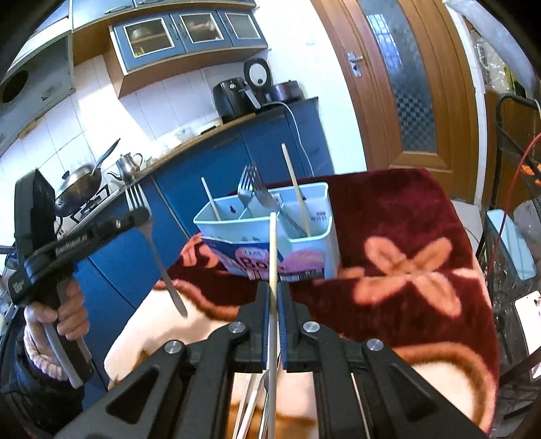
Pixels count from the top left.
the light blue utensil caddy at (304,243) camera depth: 23.5 cm.
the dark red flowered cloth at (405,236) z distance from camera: 26.5 cm.
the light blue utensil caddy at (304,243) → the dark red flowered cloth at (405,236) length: 16.8 cm.
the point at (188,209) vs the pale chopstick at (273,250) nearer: The pale chopstick at (273,250).
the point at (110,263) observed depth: 59.4 cm.
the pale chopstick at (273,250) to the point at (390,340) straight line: 15.7 cm.
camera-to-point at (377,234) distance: 29.2 cm.
